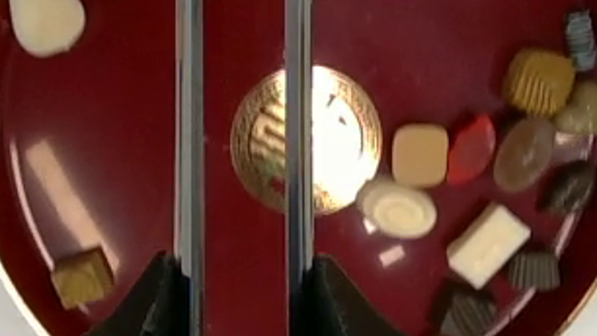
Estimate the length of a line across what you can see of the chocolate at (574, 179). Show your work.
Physical size ≈ 2.7 cm
Edges: (559, 211), (584, 160)
Size in the image = √((584 − 559)² + (211 − 160)²) = 57 px
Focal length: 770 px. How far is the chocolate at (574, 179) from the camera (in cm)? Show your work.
Distance from the camera = focal length × physical size / size in the image = 770 × 2.7 / 57 = 36.5 cm
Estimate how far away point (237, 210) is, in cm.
36.7
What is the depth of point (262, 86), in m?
0.351
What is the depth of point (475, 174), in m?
0.351
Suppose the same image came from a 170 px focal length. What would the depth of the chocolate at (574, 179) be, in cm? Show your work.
Distance from the camera = focal length × physical size / size in the image = 170 × 2.7 / 57 = 8.1 cm
